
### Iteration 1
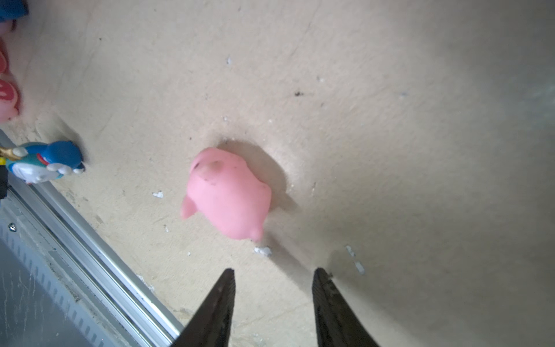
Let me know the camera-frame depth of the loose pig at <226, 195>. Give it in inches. 3.4 inches
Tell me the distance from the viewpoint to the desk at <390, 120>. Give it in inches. 3.1 inches
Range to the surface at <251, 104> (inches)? 3.8 inches

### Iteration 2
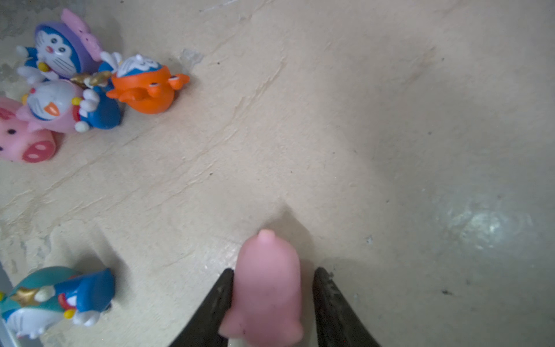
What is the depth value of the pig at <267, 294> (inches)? 3.1 inches

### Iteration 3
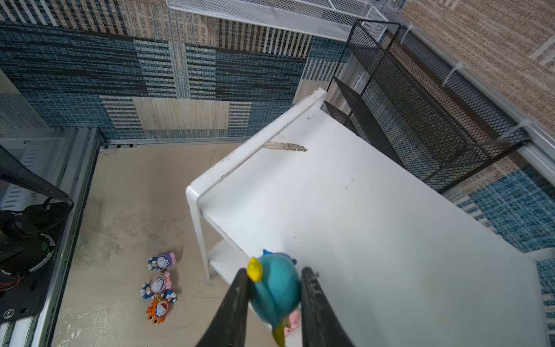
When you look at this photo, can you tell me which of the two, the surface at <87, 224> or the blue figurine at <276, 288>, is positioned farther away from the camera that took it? the surface at <87, 224>
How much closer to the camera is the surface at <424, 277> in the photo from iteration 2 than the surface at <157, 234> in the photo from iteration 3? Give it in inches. 13.8 inches
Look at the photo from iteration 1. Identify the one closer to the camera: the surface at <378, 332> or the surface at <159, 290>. the surface at <378, 332>
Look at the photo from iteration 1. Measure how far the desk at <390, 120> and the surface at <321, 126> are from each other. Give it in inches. 1.1 inches
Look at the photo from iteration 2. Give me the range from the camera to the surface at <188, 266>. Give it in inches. 4.3 inches
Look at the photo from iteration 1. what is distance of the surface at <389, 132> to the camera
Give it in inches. 3.1 inches
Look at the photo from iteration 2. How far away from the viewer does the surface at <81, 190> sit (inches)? 5.0 inches
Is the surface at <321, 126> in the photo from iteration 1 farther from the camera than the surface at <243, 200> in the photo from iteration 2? no
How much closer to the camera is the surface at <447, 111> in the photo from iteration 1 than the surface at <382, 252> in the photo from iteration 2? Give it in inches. 0.9 inches
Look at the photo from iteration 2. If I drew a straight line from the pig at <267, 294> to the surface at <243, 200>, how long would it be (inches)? 1.8 inches
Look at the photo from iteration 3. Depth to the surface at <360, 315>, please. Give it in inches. 5.5 inches
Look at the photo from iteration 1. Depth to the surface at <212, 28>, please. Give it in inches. 3.7 inches
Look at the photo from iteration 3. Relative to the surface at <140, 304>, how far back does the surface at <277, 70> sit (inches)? 7.5 inches
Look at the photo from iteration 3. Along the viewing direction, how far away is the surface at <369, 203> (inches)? 7.8 inches
